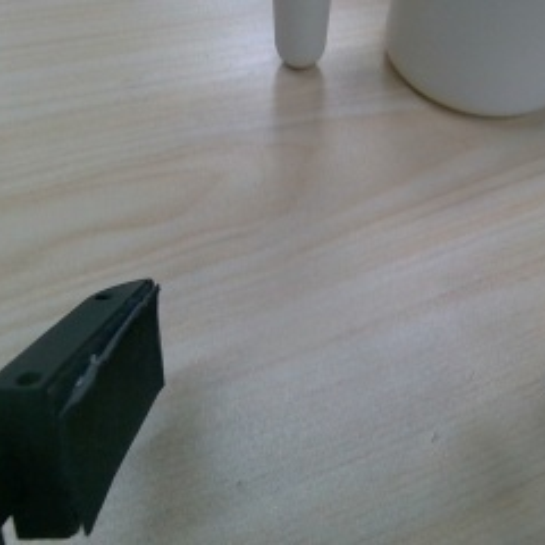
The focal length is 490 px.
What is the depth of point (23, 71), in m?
0.165
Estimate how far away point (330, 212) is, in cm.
14.5
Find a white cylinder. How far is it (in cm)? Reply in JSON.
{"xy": [305, 46], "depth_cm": 16.3}
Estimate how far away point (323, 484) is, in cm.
10.8
